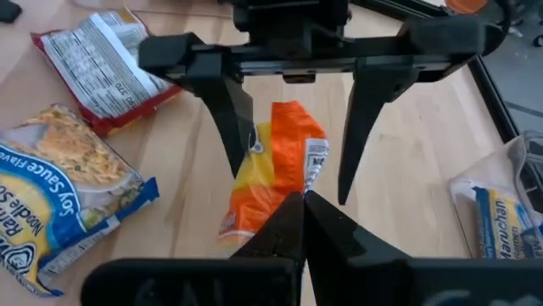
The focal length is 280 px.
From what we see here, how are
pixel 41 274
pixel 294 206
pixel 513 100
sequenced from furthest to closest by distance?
pixel 513 100, pixel 41 274, pixel 294 206

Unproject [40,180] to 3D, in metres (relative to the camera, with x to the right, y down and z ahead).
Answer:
(-0.172, 0.019, 0.201)

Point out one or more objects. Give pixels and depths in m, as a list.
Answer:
- orange packet (276, 173): 0.131 m

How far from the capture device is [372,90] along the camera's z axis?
13.9 centimetres

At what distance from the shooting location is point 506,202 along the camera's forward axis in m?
0.331

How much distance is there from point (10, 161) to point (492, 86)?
687 millimetres

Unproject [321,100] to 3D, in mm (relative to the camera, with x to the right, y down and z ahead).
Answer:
(66, -72, 371)

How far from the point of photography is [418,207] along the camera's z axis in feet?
1.092

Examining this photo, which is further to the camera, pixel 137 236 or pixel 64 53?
pixel 64 53

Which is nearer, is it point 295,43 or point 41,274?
point 295,43

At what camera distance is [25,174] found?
20.1 centimetres

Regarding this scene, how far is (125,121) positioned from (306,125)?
199mm

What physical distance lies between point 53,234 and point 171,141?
12.6 cm

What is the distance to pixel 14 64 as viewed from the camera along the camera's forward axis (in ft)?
0.877

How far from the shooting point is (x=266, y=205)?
12.7 centimetres

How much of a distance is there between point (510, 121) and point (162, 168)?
1.822ft

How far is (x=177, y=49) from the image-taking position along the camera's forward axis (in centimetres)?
14.9

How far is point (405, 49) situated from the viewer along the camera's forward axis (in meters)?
0.136
